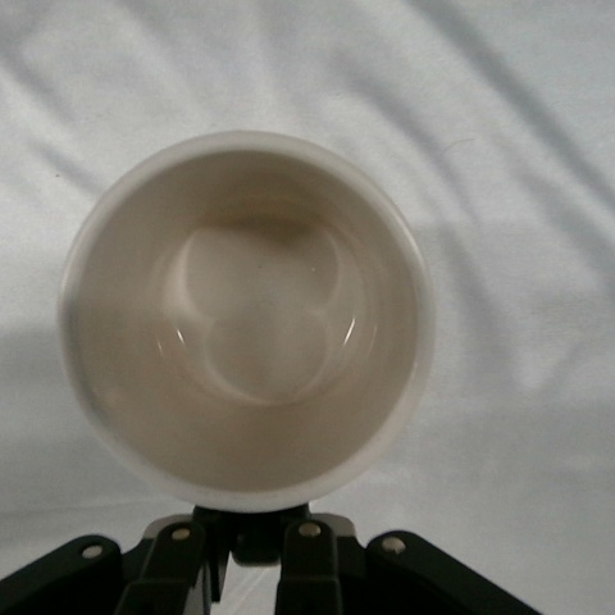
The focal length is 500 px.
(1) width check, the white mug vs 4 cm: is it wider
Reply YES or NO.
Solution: YES
